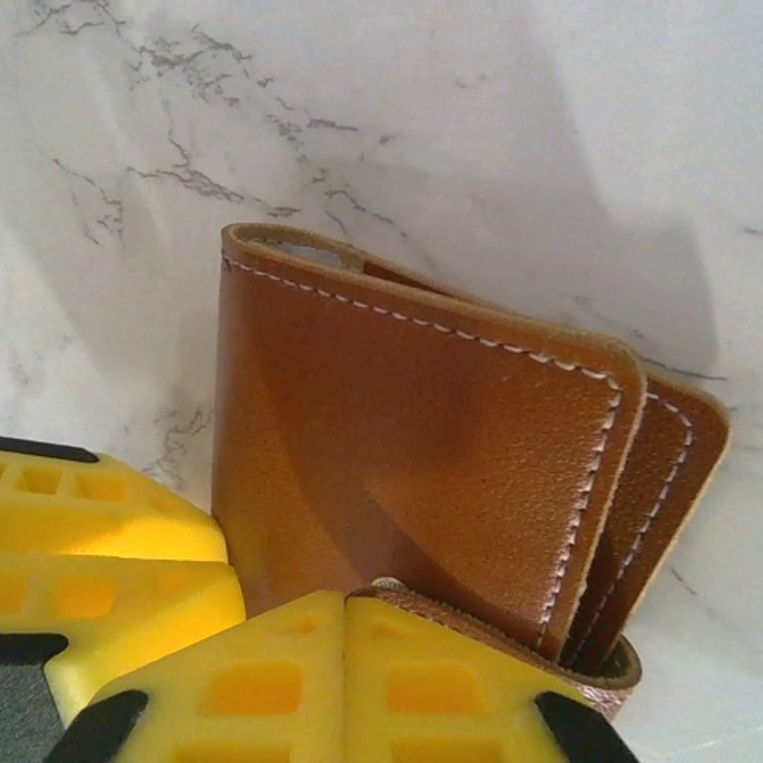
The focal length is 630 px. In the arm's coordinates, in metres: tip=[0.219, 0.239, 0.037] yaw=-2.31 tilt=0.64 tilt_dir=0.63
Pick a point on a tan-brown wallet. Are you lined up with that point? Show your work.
Tan-brown wallet: at (423, 436)
Where the gripper would land, going straight down: (375, 599)
Gap right in the image ≈ 0.007 m
Gap up in the image ≈ 0.029 m
Image right, in the arm's axes = (cos(yaw), sin(yaw)) = (cos(-2.31), sin(-2.31)) = (-0.674, -0.739)
Image up, in the arm's axes = (-sin(yaw), cos(yaw)) = (0.739, -0.674)
Move = gap right × image right + gap up × image up = 0.007 × (-0.674, -0.739) + 0.029 × (0.739, -0.674) = (0.017, -0.025) m
Target = tip + move = (0.219, 0.239) + (0.017, -0.025) = (0.236, 0.214) m
Length of the move = √(0.017² + (-0.025)²) = 0.030 m
Lined up (within 0.02 m)? 0.030 ≥ 0.02, so no
